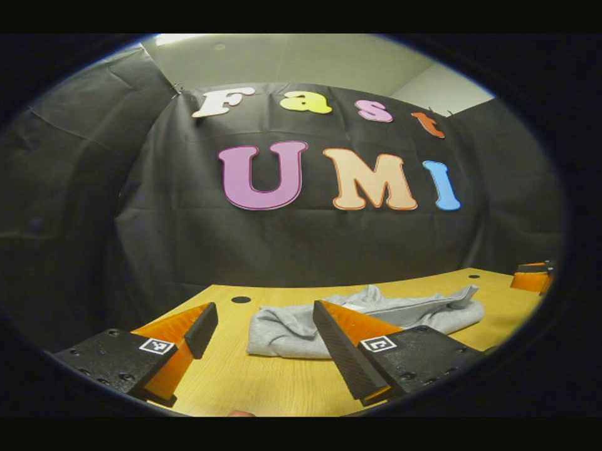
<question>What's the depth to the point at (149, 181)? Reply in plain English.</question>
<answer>581 millimeters or so.</answer>
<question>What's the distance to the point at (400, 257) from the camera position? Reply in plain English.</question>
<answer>That's 708 millimeters.</answer>
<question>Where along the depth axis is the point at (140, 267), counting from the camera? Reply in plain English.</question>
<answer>Depth: 541 millimeters.</answer>
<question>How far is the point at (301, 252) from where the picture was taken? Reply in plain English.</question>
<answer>It's 668 millimeters away.</answer>
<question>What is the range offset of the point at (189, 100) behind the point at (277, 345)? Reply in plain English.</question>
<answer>362 millimeters, approximately.</answer>
